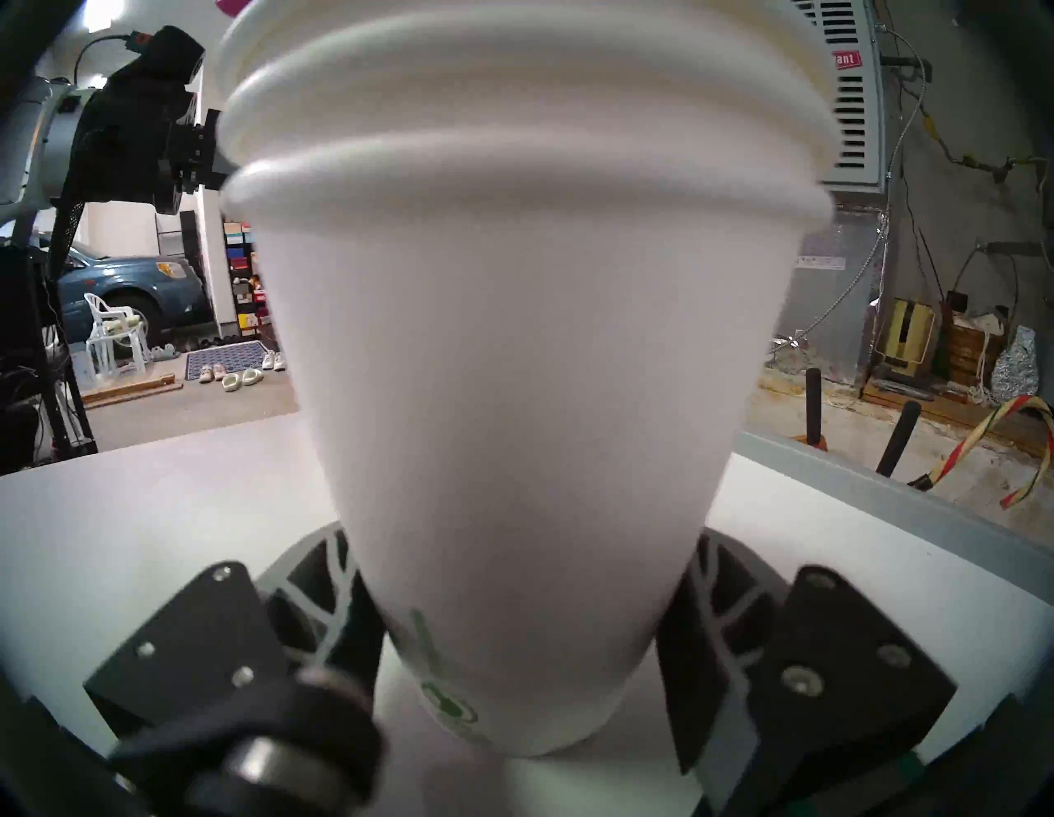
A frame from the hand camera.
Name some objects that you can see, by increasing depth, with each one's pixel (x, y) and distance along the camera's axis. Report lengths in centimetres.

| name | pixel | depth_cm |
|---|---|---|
| yellow box | [909, 337] | 83.6 |
| dark door mat | [241, 356] | 347.9 |

